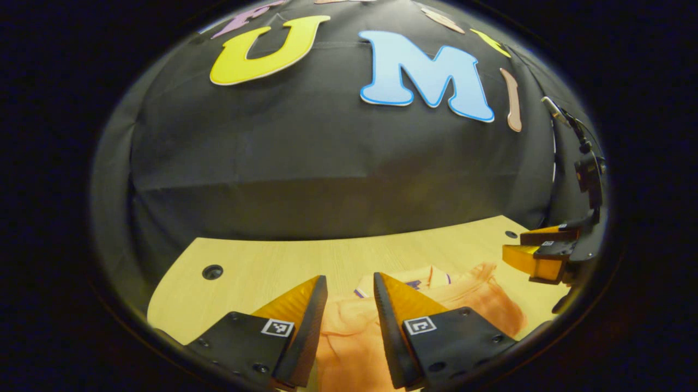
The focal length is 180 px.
Looking through the camera, the spot at (344, 85) is about 29.3 cm away.
From where the picture was taken, the spot at (423, 128) is about 33.1 cm away.
The camera is separated from the spot at (330, 173) by 36.5 cm.
Judging by eye, the spot at (258, 158) is 33.5 cm from the camera.
As the crow flies, the spot at (258, 158) to the spot at (214, 159) is 12.9 cm.
